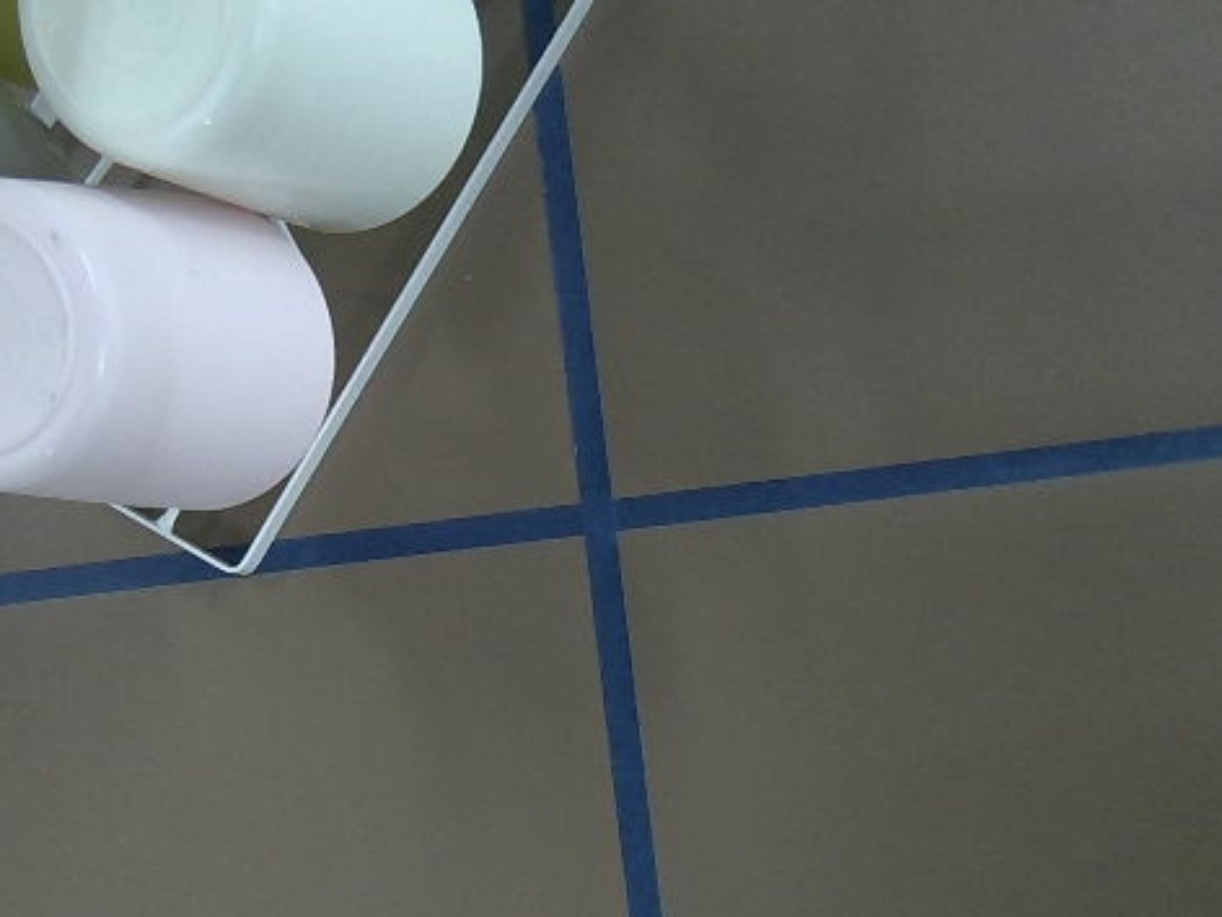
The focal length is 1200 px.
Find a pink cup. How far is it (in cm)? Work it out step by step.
Pixel: (66, 340)
Endpoints: (82, 498), (108, 193)
Apparent span = sqrt((108 - 82)**2 + (498 - 193)**2) = 306 px
Actual span ~ 5.9 cm
Depth = focal length * actual span / apparent span = 1200 * 5.9 / 306 = 23.1 cm
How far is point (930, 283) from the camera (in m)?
0.366
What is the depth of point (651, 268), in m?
0.373
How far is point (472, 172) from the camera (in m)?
0.376
